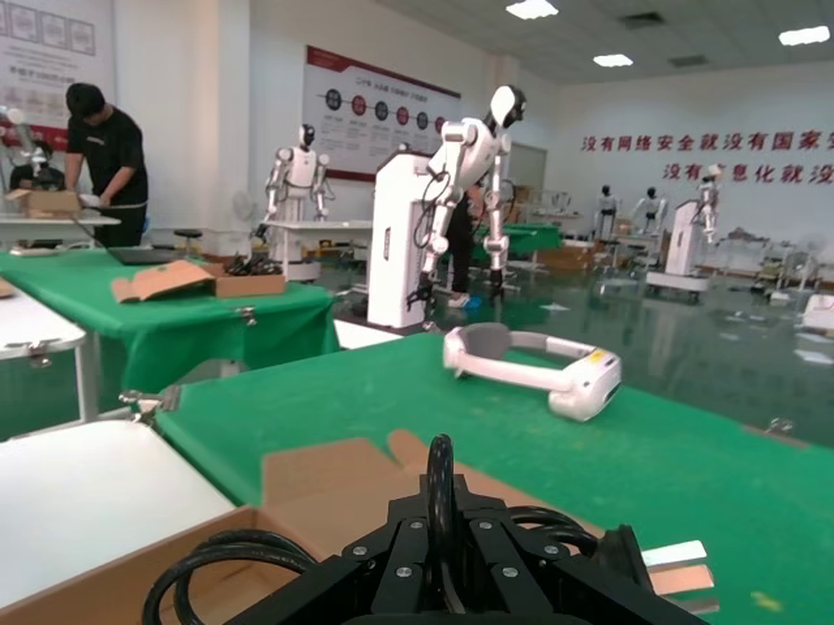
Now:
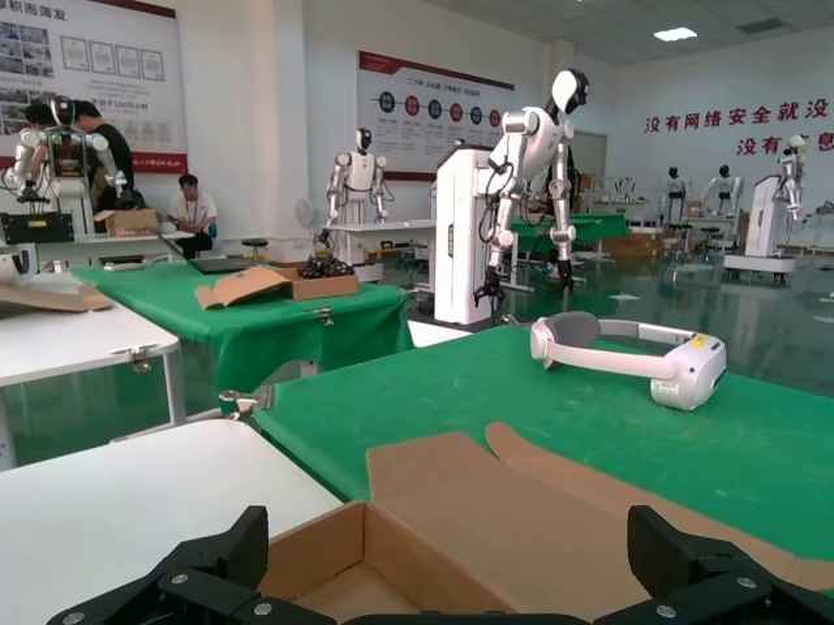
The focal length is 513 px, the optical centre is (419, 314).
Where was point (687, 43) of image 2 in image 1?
[623, 70]
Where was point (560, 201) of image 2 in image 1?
[495, 211]
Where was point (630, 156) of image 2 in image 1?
[567, 172]
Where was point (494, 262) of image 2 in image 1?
[428, 268]
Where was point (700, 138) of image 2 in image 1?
[631, 160]
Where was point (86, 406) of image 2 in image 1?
out of view
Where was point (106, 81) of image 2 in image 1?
[27, 49]
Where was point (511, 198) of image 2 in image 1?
[447, 206]
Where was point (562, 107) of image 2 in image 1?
[500, 121]
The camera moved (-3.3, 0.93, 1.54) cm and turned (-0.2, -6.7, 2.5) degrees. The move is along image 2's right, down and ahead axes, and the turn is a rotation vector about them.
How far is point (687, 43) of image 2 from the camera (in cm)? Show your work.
Same point in image 1: (623, 70)
Lens distortion: small
With the camera's turn undone = (623, 70) rotated by (0.2, 6.7, -2.5) degrees = (685, 44)
Shift in x = 685 − 687 = -2 px, too small to triangulate
Estimated depth ≈ 670.1 cm
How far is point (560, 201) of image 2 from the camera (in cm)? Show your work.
Same point in image 1: (495, 211)
Lens distortion: small
With the camera's turn undone = (495, 211) rotated by (0.2, 6.7, -2.5) degrees = (553, 202)
Shift in x = 553 − 560 = -7 px, too small to triangulate
Estimated depth ≈ 247.5 cm
